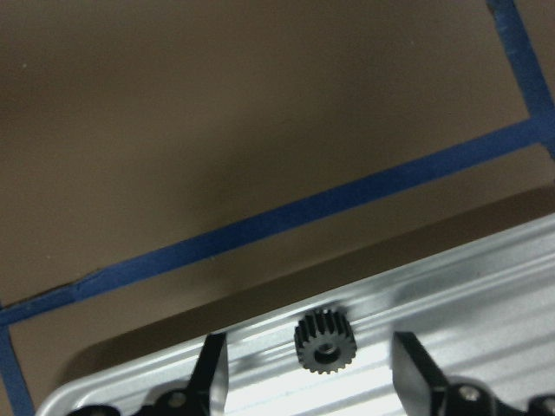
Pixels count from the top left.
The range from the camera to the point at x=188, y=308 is 6.6 in.
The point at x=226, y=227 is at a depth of 6.5 in.
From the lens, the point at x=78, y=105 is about 6.9 in away.
